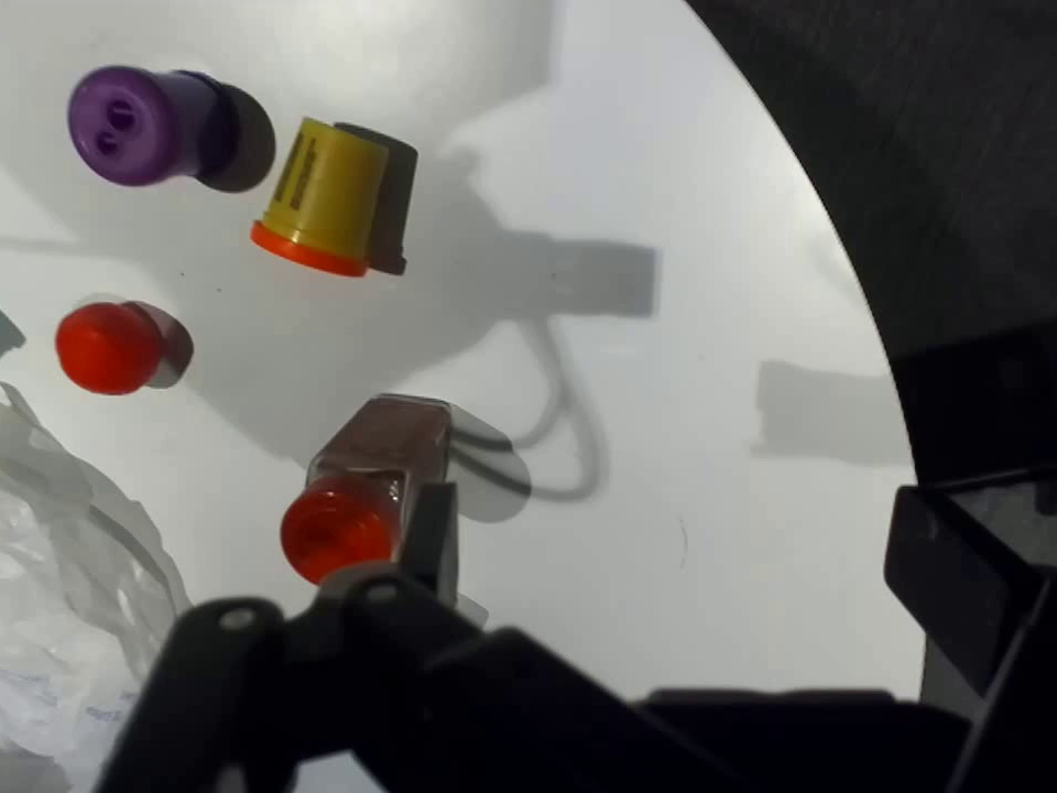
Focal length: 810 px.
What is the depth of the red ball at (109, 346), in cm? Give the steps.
Actual span: about 4.2 cm
Edge pixels: (109, 303), (109, 393)
Span in the image = 393 - 303 = 90 px
Distance = focal length * actual span / span in the image = 810 * 4.2 / 90 = 37.8 cm
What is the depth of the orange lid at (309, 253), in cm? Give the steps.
Actual span: about 4.9 cm
Edge pixels: (251, 232), (364, 274)
Span in the image = sqrt((364 - 251)^2 + (274 - 232)^2) = 121 px
Distance = focal length * actual span / span in the image = 810 * 4.9 / 121 = 32.8 cm
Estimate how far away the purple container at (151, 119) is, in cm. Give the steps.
Actual span: about 6.7 cm
Edge pixels: (68, 126), (236, 126)
Span in the image = 236 - 68 = 168 px
Distance = focal length * actual span / span in the image = 810 * 6.7 / 168 = 32.3 cm
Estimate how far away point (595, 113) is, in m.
0.344
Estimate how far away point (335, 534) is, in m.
0.303
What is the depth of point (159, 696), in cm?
9.3
